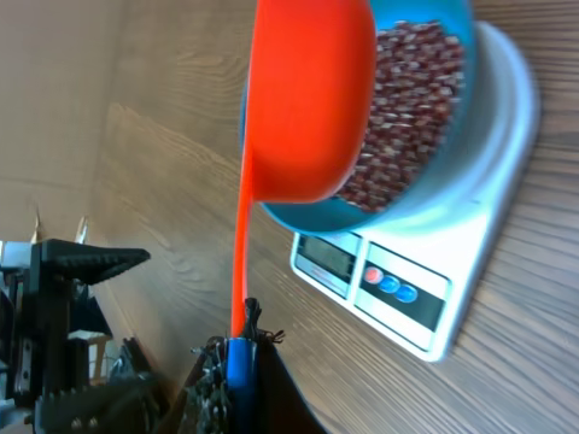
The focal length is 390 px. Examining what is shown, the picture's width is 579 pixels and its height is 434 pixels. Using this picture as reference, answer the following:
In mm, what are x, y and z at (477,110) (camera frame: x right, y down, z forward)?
(98, -56, 214)

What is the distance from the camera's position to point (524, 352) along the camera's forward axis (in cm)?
24.2

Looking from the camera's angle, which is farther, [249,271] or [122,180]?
[122,180]

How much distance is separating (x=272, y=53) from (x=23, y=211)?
951 millimetres

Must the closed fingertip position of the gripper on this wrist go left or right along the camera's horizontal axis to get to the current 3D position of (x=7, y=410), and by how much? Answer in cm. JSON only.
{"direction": "left", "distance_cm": 17.8}

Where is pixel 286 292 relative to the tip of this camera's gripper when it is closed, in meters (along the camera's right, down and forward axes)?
(0.006, 0.040, 0.297)

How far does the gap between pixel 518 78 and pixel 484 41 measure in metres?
0.028

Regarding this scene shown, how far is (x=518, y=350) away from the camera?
0.244 m

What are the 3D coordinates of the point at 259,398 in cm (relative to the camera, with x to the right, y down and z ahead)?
(-0.5, 3.1, 6.7)

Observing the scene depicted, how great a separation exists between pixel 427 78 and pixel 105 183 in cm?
78.3

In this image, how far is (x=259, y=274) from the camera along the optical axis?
0.423 meters

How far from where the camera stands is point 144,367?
603 mm

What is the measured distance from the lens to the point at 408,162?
9.65 inches

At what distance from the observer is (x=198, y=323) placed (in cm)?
50.9

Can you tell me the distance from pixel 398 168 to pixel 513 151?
6.1cm

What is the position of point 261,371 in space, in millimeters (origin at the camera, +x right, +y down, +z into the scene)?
(-5, 29, 73)

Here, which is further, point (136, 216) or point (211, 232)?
point (136, 216)

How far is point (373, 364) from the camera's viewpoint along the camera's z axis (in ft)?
1.031

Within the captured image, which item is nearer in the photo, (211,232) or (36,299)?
(36,299)

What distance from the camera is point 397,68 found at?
0.256 metres

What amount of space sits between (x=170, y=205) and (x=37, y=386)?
364 mm

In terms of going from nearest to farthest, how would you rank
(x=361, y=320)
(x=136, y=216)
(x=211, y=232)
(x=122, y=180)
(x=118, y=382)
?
1. (x=118, y=382)
2. (x=361, y=320)
3. (x=211, y=232)
4. (x=136, y=216)
5. (x=122, y=180)

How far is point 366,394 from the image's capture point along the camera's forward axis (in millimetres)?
317

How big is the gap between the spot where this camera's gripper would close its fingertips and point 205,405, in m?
0.035

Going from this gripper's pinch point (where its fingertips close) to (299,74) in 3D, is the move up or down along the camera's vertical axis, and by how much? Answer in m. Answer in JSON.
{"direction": "up", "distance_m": 0.071}

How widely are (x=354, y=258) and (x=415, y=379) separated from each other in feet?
0.312

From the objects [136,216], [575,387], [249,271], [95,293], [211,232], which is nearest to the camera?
[575,387]
